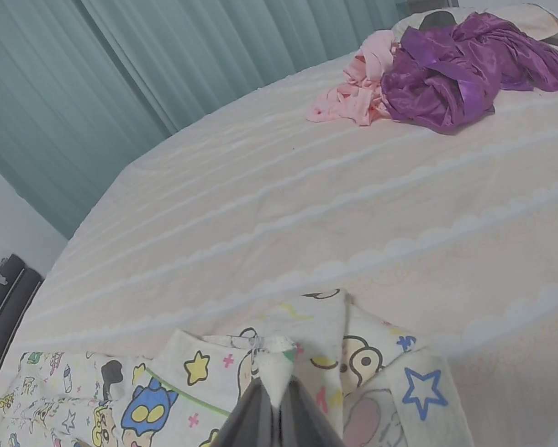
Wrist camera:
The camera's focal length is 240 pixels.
Q1. Can you tell how far the point at (277, 141) is from the camera (centimeters)? Number only.
A1. 41.9

Q2. What is the distance between the point at (308, 235) and the point at (412, 328), measured point to point (centimeters)? Number only.
A2. 11.8

Q3. The point at (412, 328) is how far from the camera (centimeters)? Number only.
A3. 12.2

